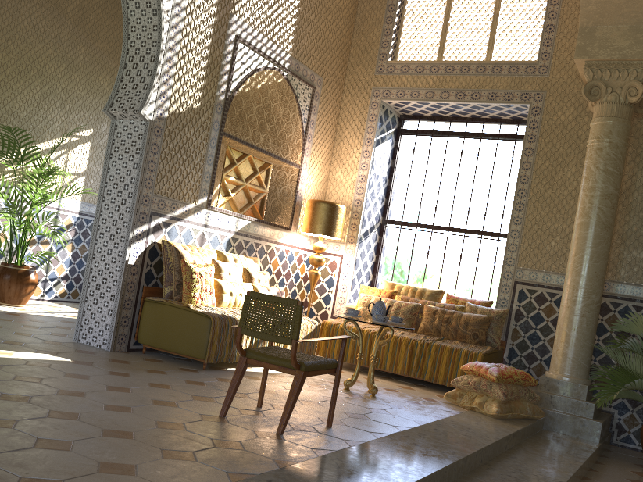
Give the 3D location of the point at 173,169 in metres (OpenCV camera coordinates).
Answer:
(-2.07, -1.01, 9.80)

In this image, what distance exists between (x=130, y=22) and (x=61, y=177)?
543cm

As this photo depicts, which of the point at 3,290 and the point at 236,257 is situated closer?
the point at 236,257

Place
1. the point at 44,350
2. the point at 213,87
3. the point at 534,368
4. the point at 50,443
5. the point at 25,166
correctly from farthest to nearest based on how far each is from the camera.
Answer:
the point at 25,166, the point at 534,368, the point at 213,87, the point at 44,350, the point at 50,443

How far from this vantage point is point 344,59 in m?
13.6

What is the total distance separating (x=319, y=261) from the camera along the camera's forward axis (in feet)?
41.0

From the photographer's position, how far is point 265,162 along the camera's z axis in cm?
1224

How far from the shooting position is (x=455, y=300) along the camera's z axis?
470 inches

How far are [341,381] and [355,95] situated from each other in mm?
6078

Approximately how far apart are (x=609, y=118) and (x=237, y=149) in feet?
19.0

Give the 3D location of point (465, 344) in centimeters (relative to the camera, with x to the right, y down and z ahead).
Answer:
(230, 166, 1097)

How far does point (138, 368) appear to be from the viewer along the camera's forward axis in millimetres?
8250

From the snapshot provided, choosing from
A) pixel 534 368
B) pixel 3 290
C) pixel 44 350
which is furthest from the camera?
pixel 3 290

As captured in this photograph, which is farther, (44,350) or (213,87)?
(213,87)

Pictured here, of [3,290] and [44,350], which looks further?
[3,290]

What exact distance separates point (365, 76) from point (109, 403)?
914cm

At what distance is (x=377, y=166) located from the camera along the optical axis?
13542 millimetres

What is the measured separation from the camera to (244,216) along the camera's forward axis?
11.4 metres

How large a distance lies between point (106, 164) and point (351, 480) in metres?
6.15

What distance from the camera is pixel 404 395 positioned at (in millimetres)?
9619

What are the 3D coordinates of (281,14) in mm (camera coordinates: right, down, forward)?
(-656, -3732, 11632)

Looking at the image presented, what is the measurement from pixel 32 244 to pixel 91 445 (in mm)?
10099

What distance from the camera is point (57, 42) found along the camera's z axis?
13.9 meters
